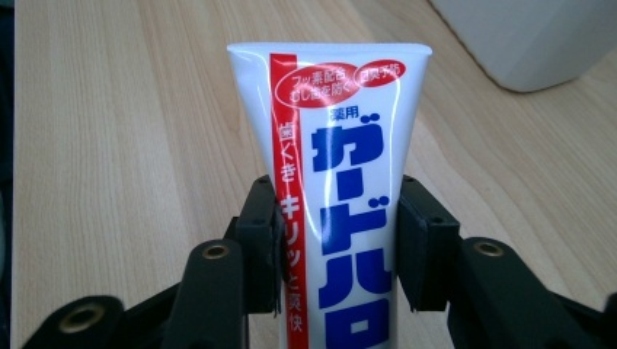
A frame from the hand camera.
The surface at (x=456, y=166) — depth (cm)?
Estimated at 17.7 cm.
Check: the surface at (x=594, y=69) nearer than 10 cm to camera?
No.
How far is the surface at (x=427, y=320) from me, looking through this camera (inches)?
Roughly 5.7 in.
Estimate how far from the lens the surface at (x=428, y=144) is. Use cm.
Approximately 18.2 cm.
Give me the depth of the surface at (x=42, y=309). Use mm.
Roughly 144 mm from the viewpoint.
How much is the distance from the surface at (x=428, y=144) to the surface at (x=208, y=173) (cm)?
~12.5 cm
